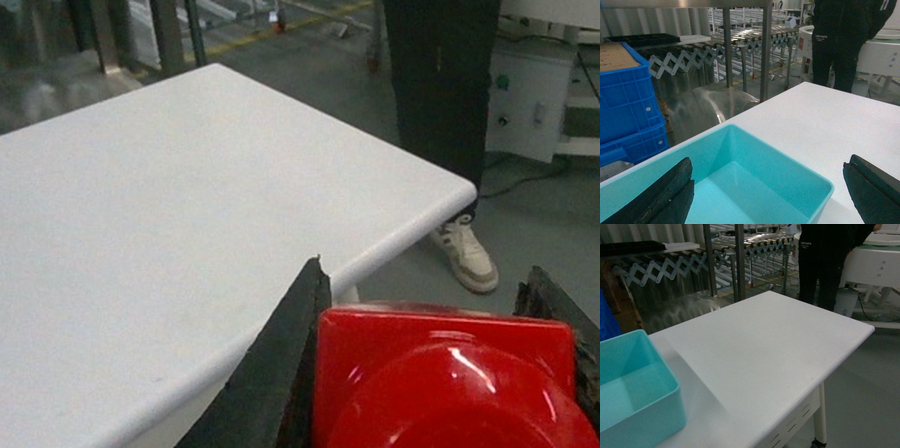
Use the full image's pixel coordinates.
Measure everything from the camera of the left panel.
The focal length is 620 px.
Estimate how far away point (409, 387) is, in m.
0.066
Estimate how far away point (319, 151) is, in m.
0.711
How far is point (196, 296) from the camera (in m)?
0.508
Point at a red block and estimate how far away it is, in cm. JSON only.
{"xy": [457, 413], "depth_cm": 6.2}
